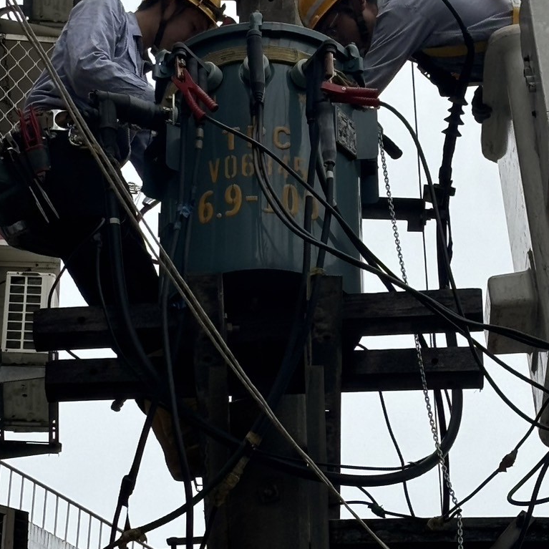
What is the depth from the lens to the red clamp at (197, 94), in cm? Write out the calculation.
Edge pixels: (177, 69), (214, 111)
True size parallel to the image plane ≈ 22.4 cm
Size in pixels = sqrt((214 - 177)^2 + (111 - 69)^2) = 56 px
Focal length ≈ 1540 px
Depth = focal length * true size / size in pixels = 1540 * 22.4 / 56 = 616.0 cm
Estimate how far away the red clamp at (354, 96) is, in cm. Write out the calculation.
Edge pixels: (321, 89), (379, 100)
True size parallel to the image plane ≈ 23.4 cm
Size in pixels = sqrt((379 - 321)^2 + (100 - 89)^2) = 59 px
Depth = focal length * true size / size in pixels = 1540 * 23.4 / 59 = 610.8 cm
